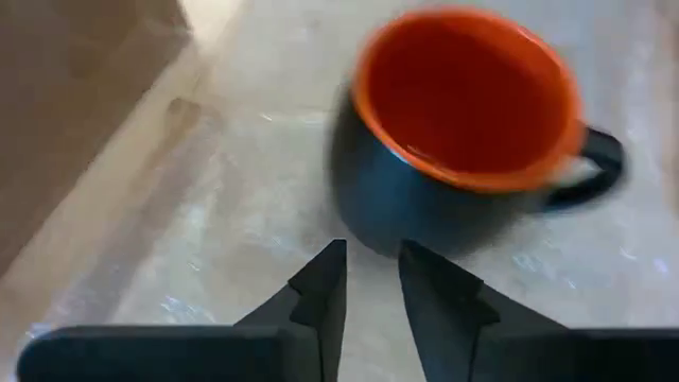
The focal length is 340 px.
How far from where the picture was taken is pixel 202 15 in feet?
0.945

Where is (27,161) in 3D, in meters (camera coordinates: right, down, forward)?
(-0.184, -0.019, 0.198)

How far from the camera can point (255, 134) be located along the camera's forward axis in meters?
0.243

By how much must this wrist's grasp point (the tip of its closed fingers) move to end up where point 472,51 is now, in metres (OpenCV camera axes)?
(0.045, -0.080, 0.036)

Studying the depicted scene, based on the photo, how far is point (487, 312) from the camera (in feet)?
0.203

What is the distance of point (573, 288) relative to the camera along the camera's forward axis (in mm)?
211

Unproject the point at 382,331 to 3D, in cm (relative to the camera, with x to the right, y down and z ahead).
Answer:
(2.3, 7.8, 19.6)

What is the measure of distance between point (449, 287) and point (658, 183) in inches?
10.55

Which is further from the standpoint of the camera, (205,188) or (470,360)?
(205,188)

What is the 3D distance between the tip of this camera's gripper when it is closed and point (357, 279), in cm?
10.2

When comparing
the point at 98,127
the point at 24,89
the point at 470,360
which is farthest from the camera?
the point at 98,127

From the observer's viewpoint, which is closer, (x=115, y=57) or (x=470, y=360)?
(x=470, y=360)

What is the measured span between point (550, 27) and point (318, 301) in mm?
348

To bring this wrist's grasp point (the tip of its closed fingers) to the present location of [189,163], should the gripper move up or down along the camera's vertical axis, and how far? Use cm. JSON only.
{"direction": "up", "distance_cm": 4.0}

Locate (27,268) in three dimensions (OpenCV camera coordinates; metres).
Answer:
(-0.185, 0.044, 0.200)

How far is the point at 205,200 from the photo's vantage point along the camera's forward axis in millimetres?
222

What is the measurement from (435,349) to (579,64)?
1.022ft

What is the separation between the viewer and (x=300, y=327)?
0.182 feet

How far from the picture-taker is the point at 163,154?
9.21 inches

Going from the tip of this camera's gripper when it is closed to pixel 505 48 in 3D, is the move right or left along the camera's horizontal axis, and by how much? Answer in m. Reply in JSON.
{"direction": "right", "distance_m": 0.057}

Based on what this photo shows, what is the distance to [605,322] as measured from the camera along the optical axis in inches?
8.01

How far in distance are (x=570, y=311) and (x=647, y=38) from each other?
267 mm

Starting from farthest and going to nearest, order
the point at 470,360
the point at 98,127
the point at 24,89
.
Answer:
the point at 98,127 > the point at 24,89 > the point at 470,360

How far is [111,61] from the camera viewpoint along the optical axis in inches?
8.71

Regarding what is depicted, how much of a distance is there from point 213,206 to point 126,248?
56 mm

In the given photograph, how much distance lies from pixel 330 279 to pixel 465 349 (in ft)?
0.098
